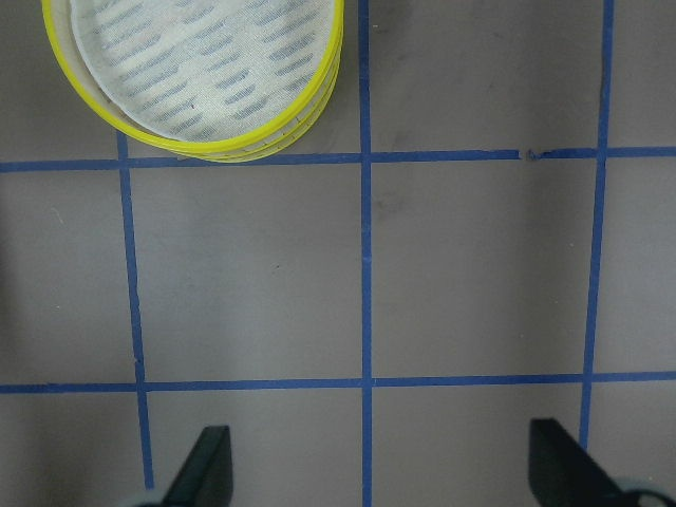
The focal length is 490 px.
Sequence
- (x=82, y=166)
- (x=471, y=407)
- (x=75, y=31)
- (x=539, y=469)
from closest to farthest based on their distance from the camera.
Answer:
(x=539, y=469), (x=75, y=31), (x=82, y=166), (x=471, y=407)

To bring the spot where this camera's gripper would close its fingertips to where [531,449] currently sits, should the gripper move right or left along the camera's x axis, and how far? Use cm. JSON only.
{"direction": "right", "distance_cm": 4.5}

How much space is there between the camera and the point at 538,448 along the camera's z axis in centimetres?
13.8

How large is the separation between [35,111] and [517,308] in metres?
0.530

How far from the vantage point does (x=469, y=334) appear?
1.705ft

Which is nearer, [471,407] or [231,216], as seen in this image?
[231,216]

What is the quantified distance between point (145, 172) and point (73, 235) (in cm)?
10.1

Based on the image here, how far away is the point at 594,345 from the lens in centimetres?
52.2

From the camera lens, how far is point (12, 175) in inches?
19.38

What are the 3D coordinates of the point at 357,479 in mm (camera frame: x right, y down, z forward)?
(15, 256, 545)

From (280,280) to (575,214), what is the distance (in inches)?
12.24

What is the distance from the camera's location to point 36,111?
1.583ft

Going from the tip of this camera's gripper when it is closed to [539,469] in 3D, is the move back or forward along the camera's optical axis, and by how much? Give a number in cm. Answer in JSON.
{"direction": "back", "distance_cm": 2.2}

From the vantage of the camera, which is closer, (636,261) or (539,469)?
(539,469)

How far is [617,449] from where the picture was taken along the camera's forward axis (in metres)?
0.540

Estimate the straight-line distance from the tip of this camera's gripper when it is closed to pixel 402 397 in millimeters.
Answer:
388

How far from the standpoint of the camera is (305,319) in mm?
517

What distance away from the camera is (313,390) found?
52.9 centimetres

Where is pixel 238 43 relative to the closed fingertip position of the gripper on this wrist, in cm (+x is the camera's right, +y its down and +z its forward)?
(-9.6, -22.6, 23.2)

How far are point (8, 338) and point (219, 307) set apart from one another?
229mm

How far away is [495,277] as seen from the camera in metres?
0.510

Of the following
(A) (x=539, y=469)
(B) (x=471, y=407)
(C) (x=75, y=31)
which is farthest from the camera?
(B) (x=471, y=407)

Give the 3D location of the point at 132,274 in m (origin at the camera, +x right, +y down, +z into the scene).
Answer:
(-0.221, 0.025, 0.509)

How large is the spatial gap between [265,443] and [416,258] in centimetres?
26.3

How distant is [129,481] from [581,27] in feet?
2.205

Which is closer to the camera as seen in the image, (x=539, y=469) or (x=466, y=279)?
(x=539, y=469)

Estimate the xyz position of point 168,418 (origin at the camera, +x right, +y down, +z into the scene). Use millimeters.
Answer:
(-193, 185, 534)
